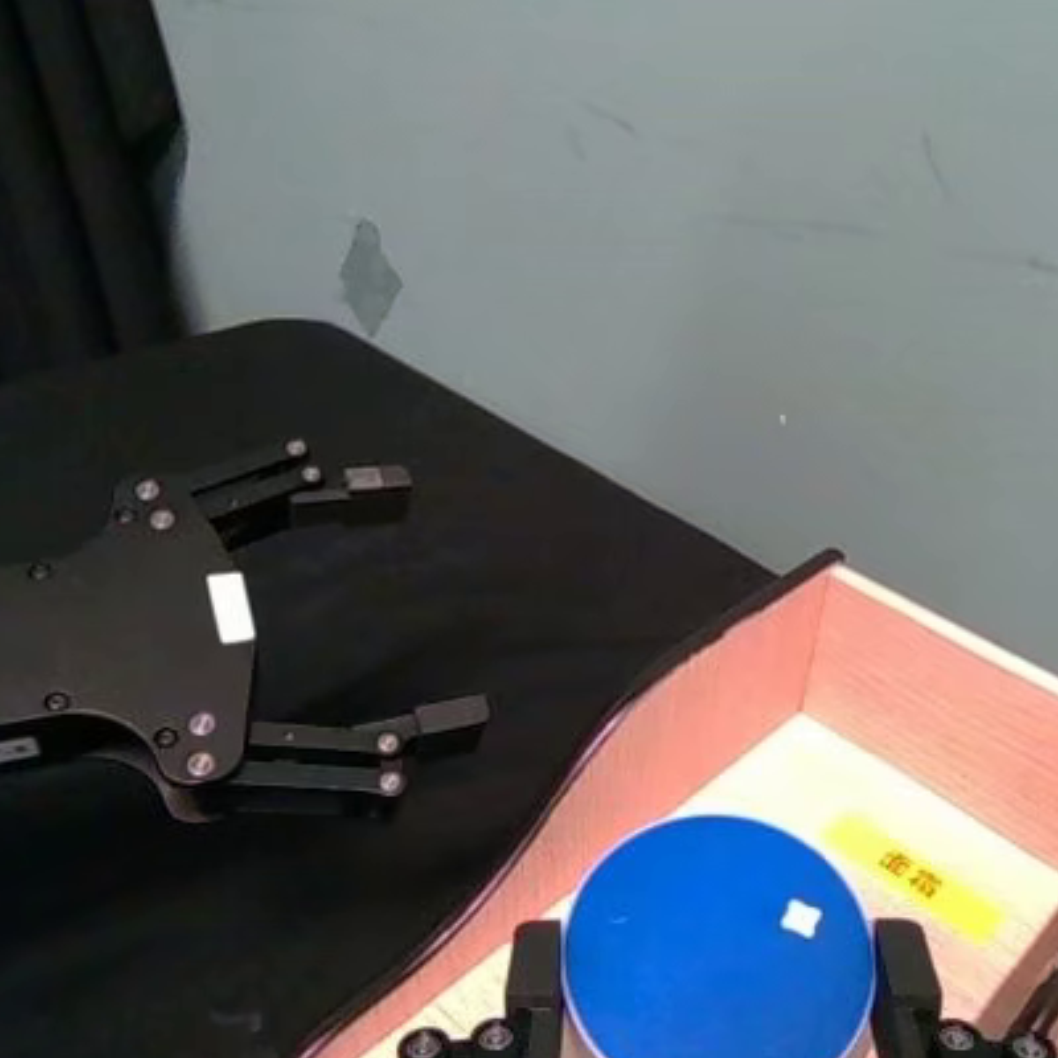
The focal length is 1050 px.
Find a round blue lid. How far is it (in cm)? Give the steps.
Location: (720, 977)
Edge pixels: (564, 962), (871, 962)
Apparent span = 871 - 564 = 307 px
True span ~ 4.5 cm
Depth = focal length * true span / apparent span = 1050 * 4.5 / 307 = 15.4 cm
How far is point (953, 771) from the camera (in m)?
0.289
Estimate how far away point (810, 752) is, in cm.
30.8
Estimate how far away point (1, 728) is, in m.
0.227
